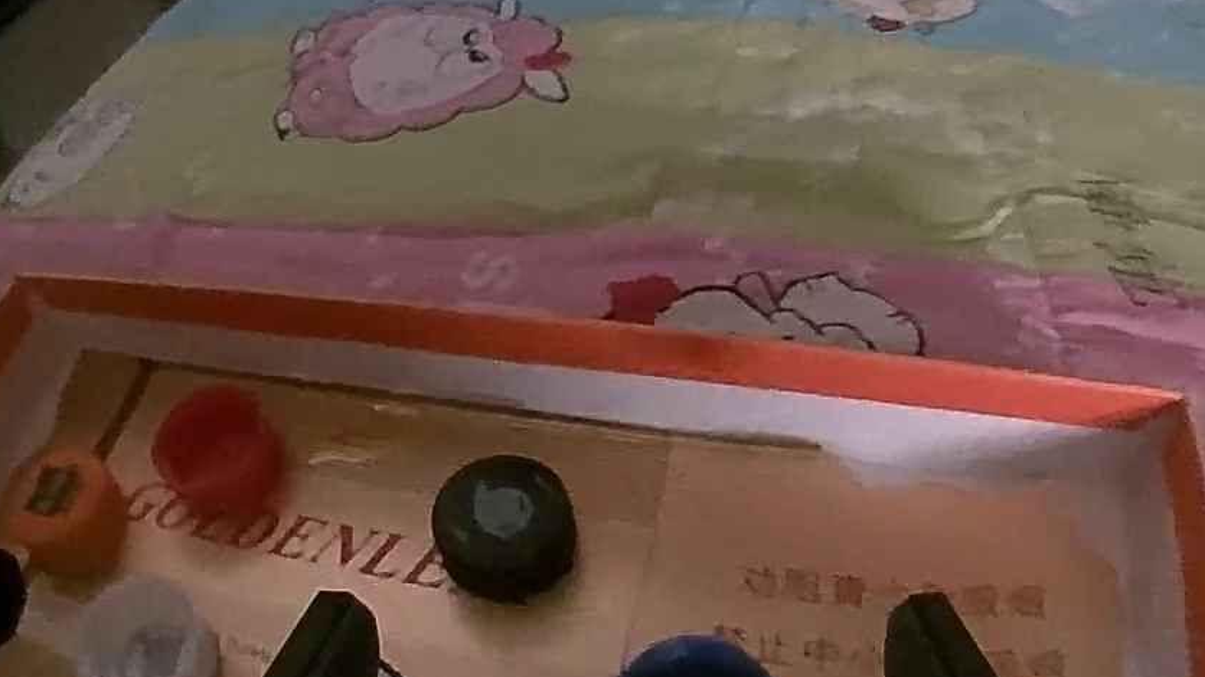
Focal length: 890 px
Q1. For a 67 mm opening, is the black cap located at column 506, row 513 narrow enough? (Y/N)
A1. Y.

